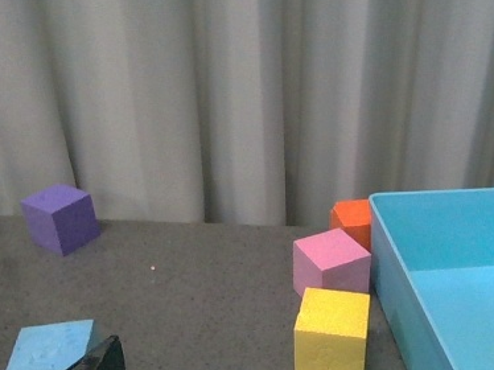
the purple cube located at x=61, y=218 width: 8 centimeters.
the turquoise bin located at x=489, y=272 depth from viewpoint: 60 centimeters.
